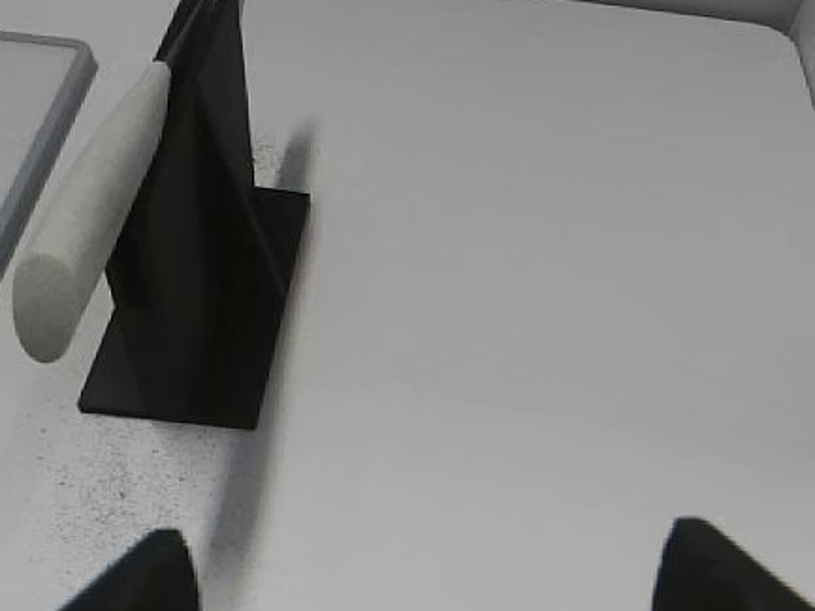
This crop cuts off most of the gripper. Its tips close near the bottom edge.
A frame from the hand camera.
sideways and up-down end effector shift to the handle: Left 10.0 centimetres, up 0.1 centimetres
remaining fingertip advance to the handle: 15.2 centimetres
